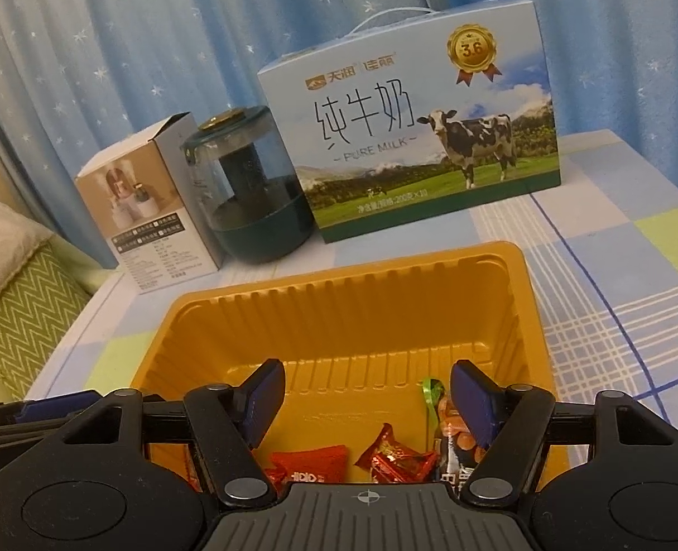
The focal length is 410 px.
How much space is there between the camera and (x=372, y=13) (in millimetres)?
457

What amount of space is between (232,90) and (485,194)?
521mm

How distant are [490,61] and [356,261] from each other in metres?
0.238

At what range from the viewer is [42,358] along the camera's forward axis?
3.061 feet

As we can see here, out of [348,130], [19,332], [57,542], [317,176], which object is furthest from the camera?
[19,332]

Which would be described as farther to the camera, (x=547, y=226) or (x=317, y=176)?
(x=317, y=176)

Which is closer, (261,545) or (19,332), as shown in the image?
(261,545)

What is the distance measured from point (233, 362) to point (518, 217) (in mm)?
300

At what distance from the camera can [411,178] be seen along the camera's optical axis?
414 mm

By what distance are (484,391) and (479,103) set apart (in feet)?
1.117

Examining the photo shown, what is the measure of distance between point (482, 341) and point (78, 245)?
1.418 m

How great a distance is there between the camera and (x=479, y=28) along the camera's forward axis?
1.045 ft

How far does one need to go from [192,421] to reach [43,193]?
4.819 ft

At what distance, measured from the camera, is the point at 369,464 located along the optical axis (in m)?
0.231

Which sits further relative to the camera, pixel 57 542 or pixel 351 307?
pixel 351 307

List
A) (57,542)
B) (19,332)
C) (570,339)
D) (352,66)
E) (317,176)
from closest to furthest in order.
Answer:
(57,542), (570,339), (352,66), (317,176), (19,332)

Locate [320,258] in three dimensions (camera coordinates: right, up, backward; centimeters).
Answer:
(-2.0, 1.8, -45.0)

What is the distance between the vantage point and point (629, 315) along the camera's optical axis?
0.248m

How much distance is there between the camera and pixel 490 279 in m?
0.252

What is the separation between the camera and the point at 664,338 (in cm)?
22.0

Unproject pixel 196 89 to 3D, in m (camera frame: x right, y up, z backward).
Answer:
(-0.281, 0.357, -0.723)

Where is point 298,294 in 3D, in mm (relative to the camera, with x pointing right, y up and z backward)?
(-29, -13, -295)

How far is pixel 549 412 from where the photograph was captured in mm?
78
